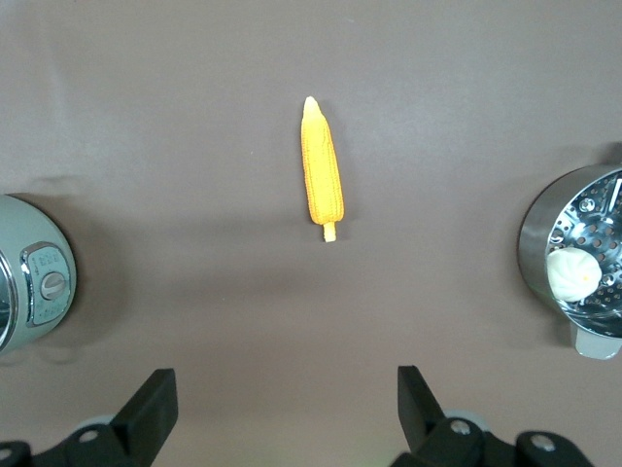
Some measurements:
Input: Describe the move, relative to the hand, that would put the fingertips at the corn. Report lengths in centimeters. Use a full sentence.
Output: The end effector reaches the corn with its fingertips after moving 2.8 cm to the right, 9.0 cm up and 37.7 cm forward.
